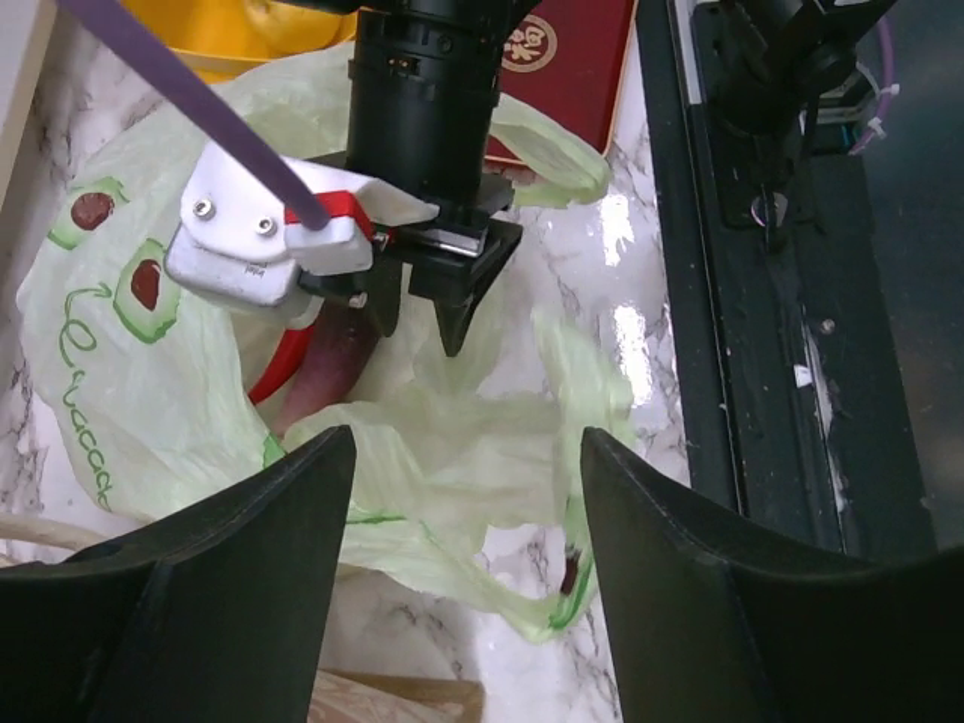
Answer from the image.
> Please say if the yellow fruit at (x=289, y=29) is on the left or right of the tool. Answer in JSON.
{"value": "left"}
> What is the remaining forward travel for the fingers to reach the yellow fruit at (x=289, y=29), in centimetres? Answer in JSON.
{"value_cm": 40.7}
